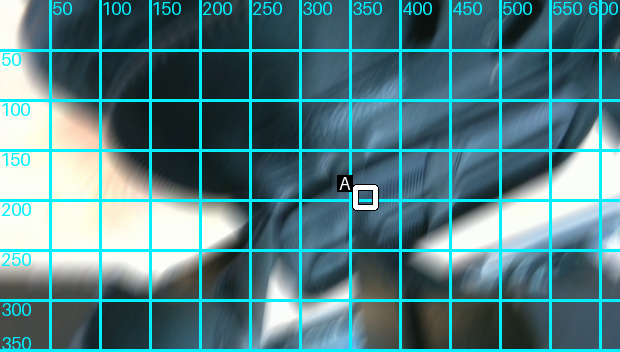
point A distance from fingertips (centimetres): 3.2
